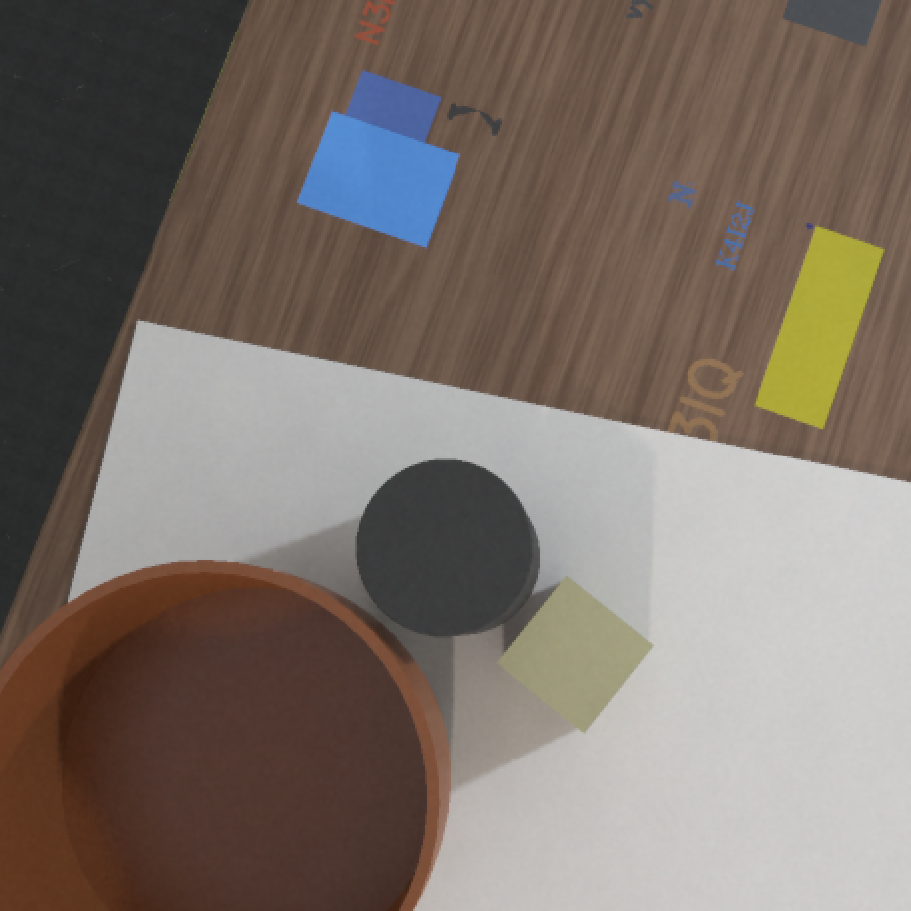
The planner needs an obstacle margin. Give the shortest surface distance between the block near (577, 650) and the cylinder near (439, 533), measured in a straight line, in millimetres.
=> 5
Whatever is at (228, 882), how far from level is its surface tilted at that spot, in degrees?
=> 0
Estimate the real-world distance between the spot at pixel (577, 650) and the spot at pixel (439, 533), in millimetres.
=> 57
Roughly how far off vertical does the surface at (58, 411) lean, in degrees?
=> 90
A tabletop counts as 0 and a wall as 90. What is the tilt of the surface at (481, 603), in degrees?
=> 0
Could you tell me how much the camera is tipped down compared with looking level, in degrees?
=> 82
